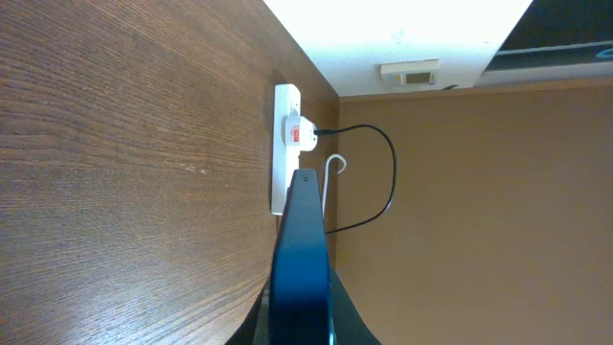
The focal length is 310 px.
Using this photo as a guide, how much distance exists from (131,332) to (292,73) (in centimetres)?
44.8

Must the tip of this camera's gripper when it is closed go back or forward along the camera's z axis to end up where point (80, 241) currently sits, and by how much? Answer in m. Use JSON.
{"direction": "forward", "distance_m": 0.105}

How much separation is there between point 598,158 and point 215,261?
2.919 feet

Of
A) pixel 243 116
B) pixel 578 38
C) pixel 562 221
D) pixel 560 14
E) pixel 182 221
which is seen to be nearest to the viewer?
pixel 182 221

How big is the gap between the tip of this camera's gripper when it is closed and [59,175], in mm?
179

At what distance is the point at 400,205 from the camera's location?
85.3 cm

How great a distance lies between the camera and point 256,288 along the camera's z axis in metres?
0.430

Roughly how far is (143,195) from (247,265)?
0.653ft

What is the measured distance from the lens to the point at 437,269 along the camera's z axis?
81.3cm

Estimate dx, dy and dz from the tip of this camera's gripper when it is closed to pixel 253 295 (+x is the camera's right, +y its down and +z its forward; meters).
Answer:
(-0.073, 0.134, 0.329)

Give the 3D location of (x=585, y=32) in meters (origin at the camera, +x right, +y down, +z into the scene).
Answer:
(0.544, -0.276, 0.603)

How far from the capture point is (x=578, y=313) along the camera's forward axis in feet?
2.356

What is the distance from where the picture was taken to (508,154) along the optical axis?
0.784 m

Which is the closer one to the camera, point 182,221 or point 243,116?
point 182,221

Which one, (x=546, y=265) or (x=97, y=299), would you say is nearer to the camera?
(x=97, y=299)

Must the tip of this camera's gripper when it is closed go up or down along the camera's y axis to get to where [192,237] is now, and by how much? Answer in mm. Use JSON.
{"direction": "down", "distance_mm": 29}

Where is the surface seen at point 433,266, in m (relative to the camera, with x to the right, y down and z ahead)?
(0.332, 0.247, 0.816)

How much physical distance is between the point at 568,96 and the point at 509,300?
523 millimetres

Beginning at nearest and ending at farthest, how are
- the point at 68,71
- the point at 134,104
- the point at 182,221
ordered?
the point at 68,71 < the point at 134,104 < the point at 182,221

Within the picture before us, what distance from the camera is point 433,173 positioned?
83.4 cm

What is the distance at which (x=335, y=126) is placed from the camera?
2.868 feet

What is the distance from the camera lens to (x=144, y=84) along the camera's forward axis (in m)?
0.248

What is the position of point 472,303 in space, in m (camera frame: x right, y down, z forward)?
(0.420, 0.331, 0.783)

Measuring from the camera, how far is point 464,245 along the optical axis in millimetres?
799

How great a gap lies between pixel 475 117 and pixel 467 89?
0.257 ft

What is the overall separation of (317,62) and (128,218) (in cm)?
53.4

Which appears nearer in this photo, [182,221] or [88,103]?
[88,103]
